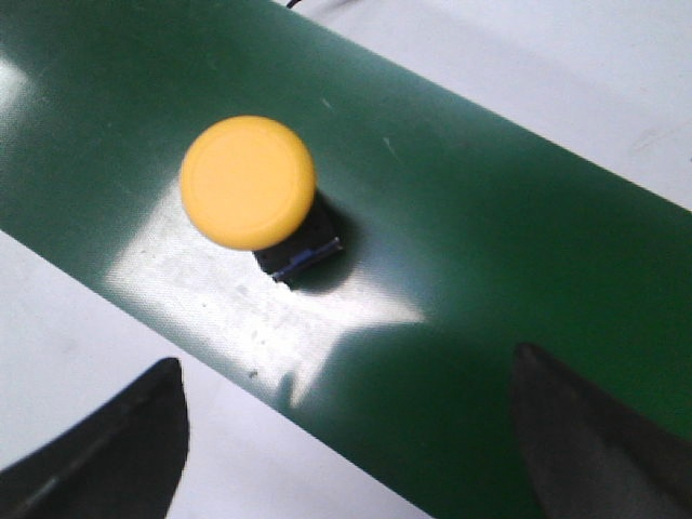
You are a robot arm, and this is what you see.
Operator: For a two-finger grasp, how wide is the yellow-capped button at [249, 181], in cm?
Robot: 3.9
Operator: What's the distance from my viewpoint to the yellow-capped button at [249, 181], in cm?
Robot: 15.0
